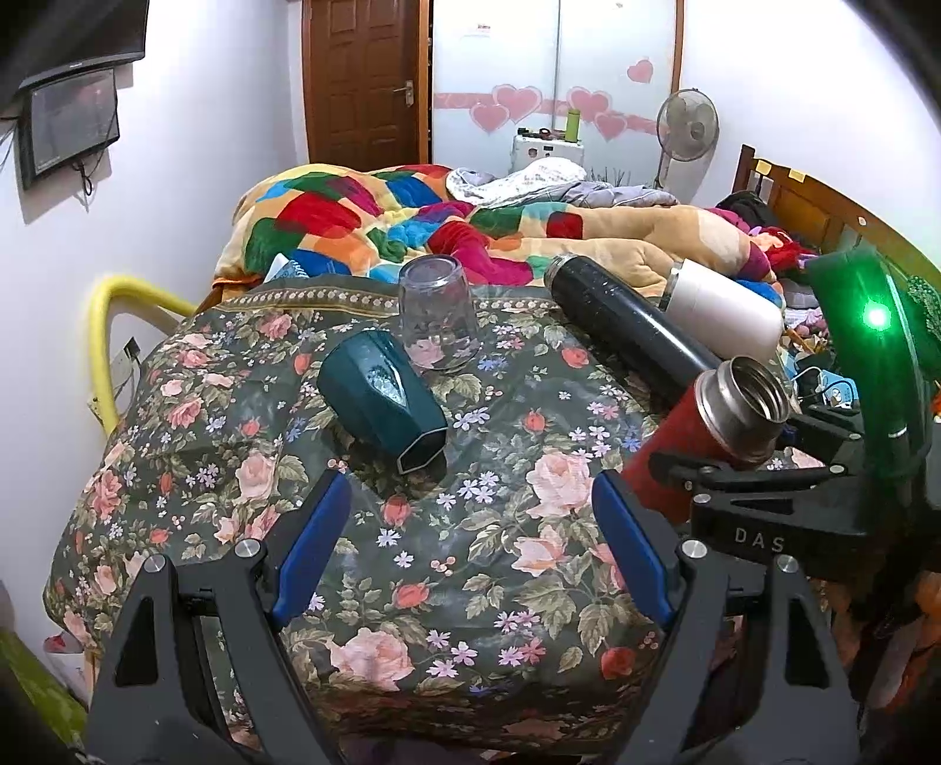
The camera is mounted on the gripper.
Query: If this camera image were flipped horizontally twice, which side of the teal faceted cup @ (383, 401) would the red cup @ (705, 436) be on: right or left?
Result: right
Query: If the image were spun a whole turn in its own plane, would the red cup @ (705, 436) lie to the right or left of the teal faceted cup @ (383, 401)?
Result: right
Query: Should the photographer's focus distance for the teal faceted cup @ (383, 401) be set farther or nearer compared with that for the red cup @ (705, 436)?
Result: farther
